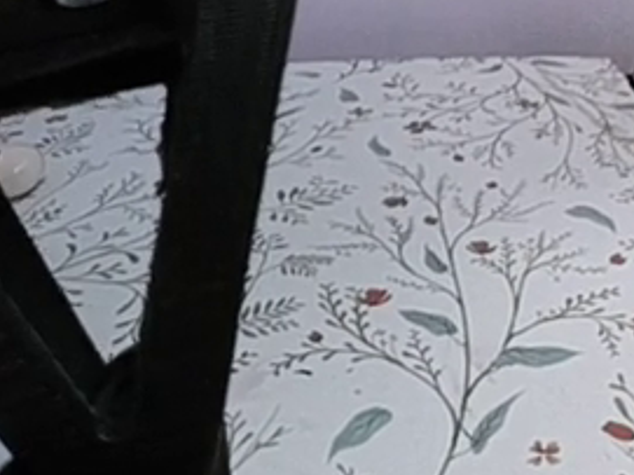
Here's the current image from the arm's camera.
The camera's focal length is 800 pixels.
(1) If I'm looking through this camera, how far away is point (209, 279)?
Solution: 81 millimetres or so.
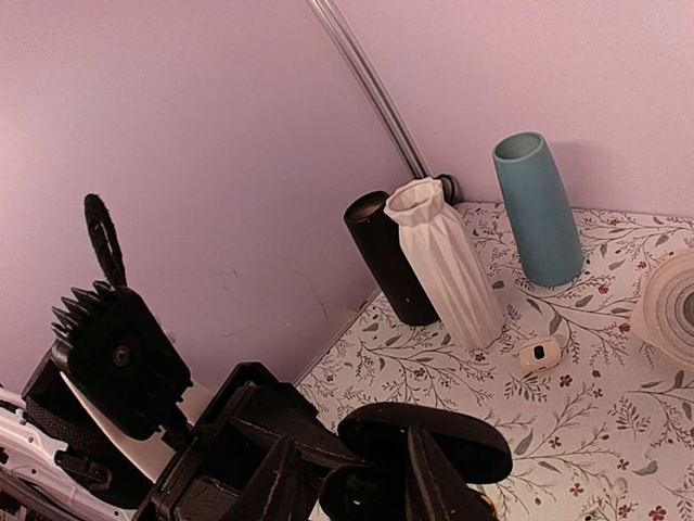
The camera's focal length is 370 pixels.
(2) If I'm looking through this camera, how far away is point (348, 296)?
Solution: 754 millimetres or so.
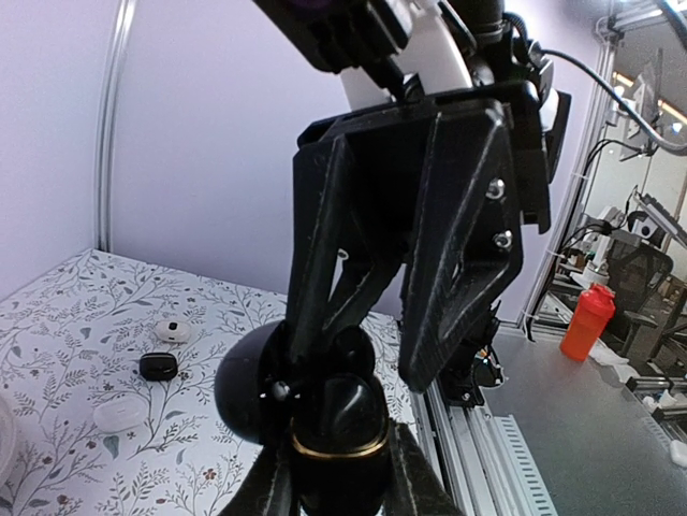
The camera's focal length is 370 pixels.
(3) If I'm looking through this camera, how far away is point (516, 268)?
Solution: 125 millimetres or so.
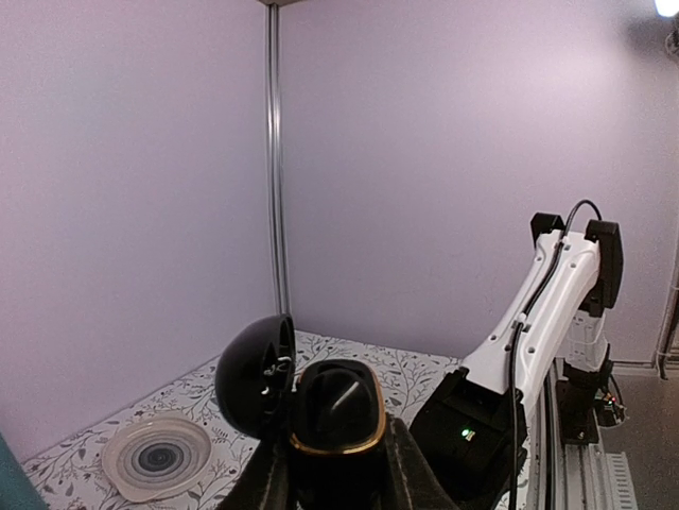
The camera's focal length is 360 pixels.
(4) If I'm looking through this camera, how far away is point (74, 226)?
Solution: 502 millimetres or so.
